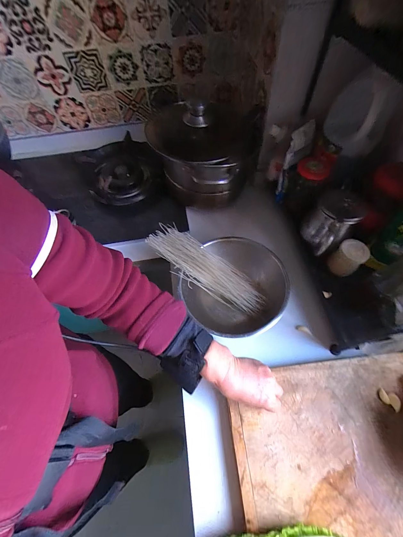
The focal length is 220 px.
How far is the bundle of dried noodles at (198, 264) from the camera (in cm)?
48.2
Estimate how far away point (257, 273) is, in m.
0.446
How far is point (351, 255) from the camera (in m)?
0.443
